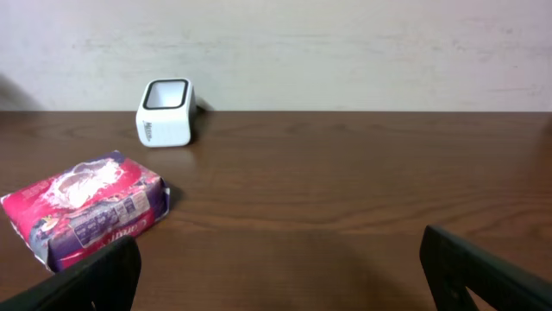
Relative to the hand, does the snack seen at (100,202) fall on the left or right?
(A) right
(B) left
B
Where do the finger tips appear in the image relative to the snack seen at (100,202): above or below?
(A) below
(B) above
A
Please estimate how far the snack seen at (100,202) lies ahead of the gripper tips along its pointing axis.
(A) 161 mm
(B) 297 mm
A
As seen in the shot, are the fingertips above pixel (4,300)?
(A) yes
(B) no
A
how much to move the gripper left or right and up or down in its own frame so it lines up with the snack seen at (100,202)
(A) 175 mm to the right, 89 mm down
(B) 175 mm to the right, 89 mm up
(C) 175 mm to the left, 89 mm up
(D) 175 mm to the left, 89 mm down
D
